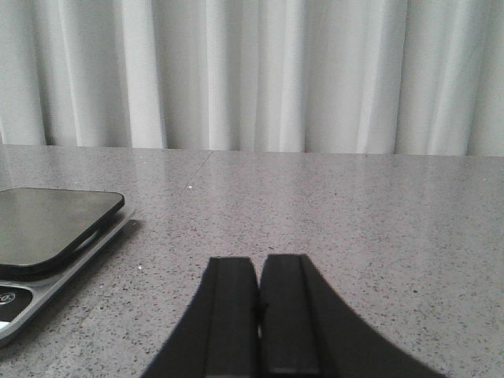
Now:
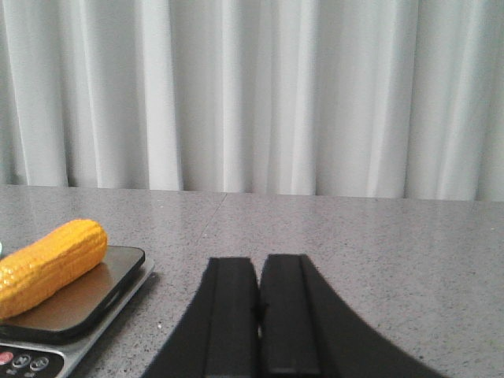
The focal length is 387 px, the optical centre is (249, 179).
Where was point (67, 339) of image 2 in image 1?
[36, 274]
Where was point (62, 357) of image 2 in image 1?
[31, 293]
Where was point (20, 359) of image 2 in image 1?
out of view
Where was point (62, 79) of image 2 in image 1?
[36, 29]
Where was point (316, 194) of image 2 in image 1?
[305, 150]
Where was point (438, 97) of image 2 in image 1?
[431, 47]
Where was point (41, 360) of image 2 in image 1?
[7, 295]
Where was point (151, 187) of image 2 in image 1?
[134, 145]
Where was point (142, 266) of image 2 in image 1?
[121, 210]
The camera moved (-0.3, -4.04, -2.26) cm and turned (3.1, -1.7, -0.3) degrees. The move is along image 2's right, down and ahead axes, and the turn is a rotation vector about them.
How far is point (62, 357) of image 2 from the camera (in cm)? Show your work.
Match in image 1: (31, 293)
Lens distortion: small
With the camera's turn undone = (31, 293) rotated by (-3.1, 1.7, 0.3) degrees = (42, 313)
Parallax in y = 313 - 357 = -44 px
Pixels from centre = 313 - 179 = 134 px
Depth = (focal length * move down - pixels from centre * move ahead) / parallax = (387 * (-4.04) - 134 * (-2.26)) / (-44) = (-1563.48 - (-302.84)) / (-44) = -1260.64 / (-44) = 28.7 cm
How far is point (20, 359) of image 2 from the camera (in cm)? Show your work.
Match in image 1: out of view, so can't triangulate
Depth ~ 28.4 cm
